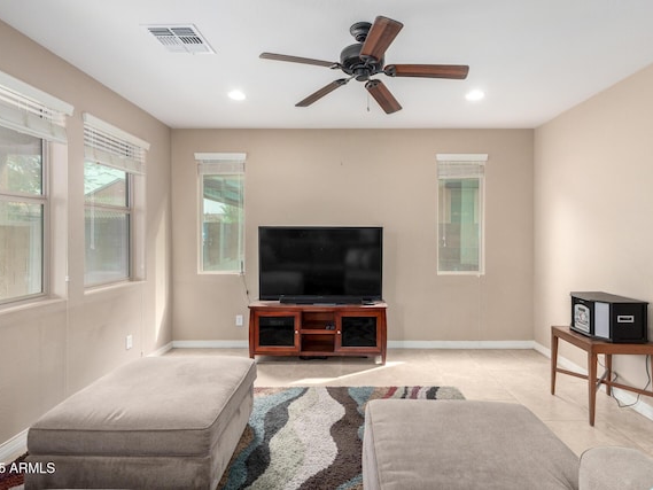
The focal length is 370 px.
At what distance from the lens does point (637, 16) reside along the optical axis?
2078 millimetres

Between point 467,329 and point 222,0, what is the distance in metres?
3.99

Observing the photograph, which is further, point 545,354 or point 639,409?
point 545,354

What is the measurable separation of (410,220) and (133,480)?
3.54 meters

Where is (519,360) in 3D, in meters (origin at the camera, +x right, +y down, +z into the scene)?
(2.10, 1.26, 3.90)

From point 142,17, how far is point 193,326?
3.28 m

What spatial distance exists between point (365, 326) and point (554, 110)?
2954mm

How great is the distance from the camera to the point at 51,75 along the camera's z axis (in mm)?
2654

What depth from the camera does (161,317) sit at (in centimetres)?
422

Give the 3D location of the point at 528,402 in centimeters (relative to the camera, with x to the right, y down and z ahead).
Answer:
(165, 128, 292)

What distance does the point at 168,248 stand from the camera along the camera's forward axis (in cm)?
439

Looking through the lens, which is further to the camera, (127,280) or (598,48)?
(127,280)

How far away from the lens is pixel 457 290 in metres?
4.33

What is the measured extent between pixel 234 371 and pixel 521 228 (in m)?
3.70

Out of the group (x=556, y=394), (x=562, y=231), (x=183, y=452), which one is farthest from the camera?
(x=562, y=231)

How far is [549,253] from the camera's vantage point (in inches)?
157

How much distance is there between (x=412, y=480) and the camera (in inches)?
46.7

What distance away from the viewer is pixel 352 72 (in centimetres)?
218

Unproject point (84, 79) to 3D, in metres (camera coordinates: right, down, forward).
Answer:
(-1.91, -1.31, 2.99)

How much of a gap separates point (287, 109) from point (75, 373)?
2.92 meters

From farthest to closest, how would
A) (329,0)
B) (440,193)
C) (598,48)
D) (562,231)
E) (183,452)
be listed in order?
(440,193) → (562,231) → (598,48) → (329,0) → (183,452)

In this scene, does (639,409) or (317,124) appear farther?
(317,124)

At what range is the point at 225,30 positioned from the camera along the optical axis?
234cm
